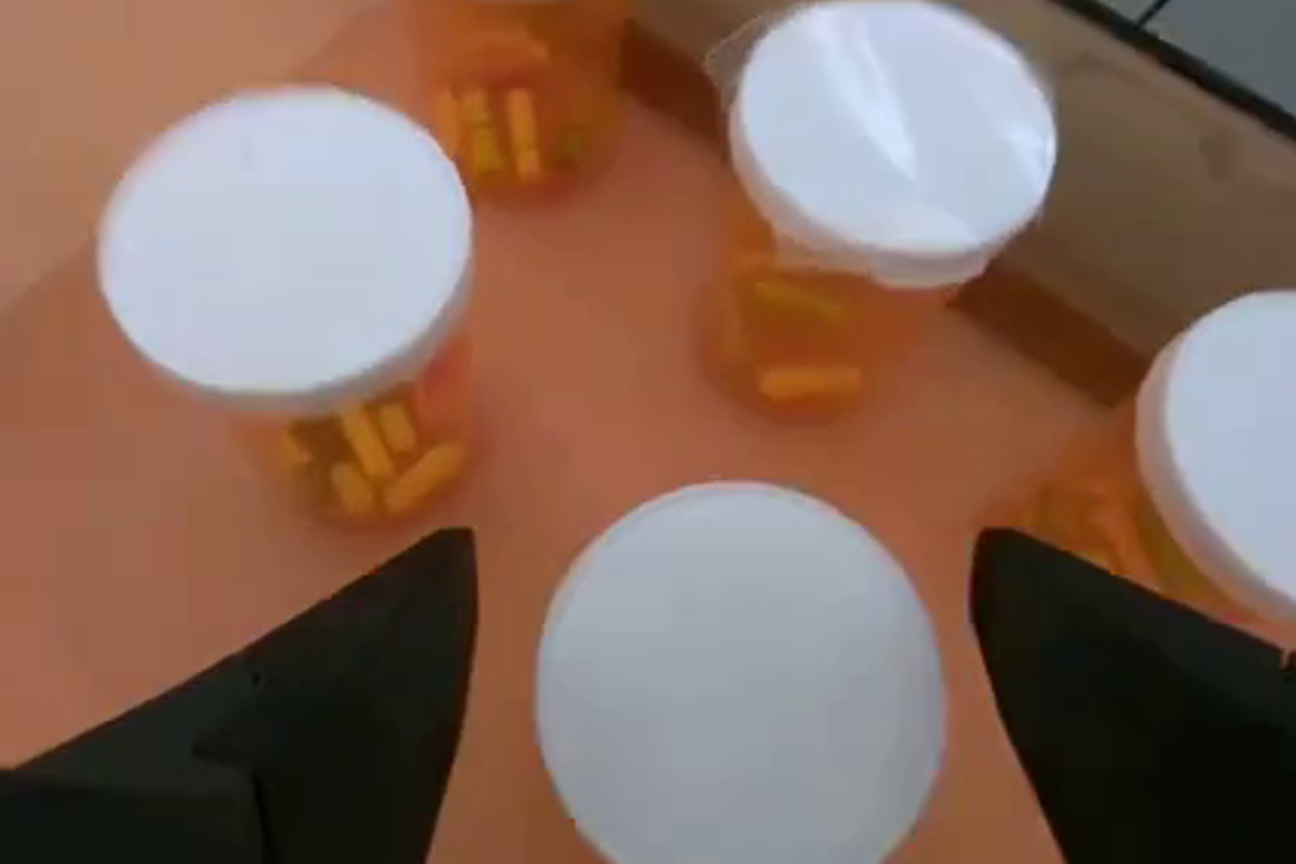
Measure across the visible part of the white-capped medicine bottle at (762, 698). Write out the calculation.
Physical size ~ 4.3 cm
Edges: (536, 698), (944, 698)
Size in the image = 944 - 536 = 408 px
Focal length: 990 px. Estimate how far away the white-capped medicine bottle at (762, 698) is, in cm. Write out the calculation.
Depth = focal length * physical size / size in the image = 990 * 4.3 / 408 = 10.4 cm
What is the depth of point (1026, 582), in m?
0.093
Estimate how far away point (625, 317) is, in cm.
19.6
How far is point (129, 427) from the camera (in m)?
0.179
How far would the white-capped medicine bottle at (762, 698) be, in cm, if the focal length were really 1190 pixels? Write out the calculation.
Depth = focal length * physical size / size in the image = 1190 * 4.3 / 408 = 12.5 cm
